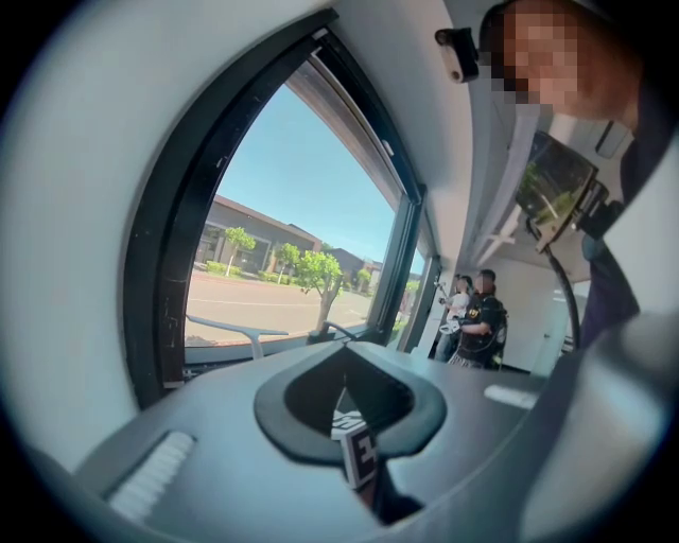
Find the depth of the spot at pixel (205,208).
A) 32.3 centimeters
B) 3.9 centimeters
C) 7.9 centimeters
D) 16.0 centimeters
D
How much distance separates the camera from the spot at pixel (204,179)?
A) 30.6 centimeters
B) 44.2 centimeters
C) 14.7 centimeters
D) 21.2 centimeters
C
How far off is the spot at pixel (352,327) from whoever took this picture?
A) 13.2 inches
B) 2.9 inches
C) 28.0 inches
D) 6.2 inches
C
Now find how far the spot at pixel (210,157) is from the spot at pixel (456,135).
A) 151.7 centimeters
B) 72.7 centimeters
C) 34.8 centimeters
B
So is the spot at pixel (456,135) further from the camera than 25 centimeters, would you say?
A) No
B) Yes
B
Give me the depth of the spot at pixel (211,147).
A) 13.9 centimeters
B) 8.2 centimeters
A
